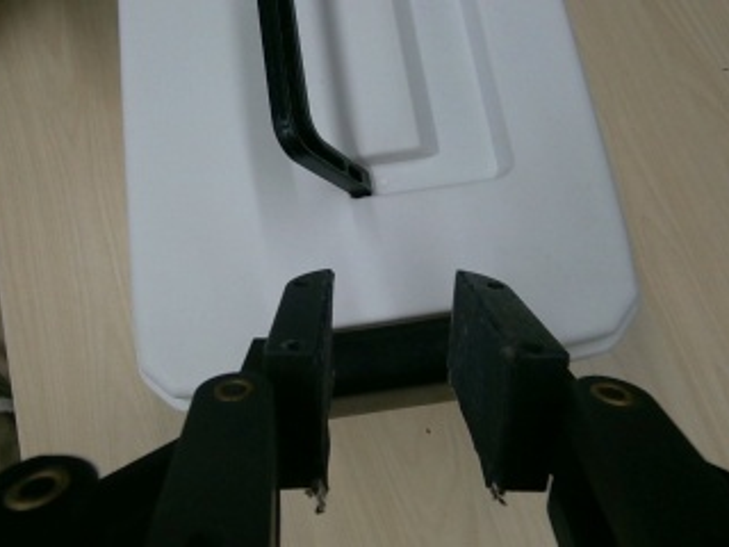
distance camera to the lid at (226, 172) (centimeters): 17.2
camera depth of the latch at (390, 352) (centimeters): 16.3
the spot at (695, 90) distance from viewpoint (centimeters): 34.1
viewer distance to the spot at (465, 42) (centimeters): 19.6
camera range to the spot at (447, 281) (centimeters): 16.8
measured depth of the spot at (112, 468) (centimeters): 29.6
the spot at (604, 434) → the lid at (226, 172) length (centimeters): 14.6
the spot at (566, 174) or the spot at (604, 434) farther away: spot at (566, 174)
